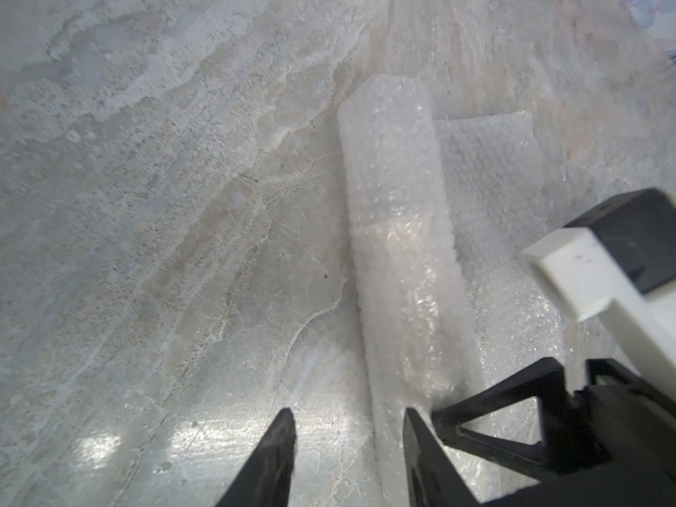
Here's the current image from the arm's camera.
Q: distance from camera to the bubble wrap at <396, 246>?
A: 0.181 m
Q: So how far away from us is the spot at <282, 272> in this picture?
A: 0.198 m
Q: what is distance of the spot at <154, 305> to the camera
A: 0.169 m
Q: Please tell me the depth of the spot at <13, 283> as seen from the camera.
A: 0.148 m
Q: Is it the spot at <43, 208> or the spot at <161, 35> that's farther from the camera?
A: The spot at <161, 35>
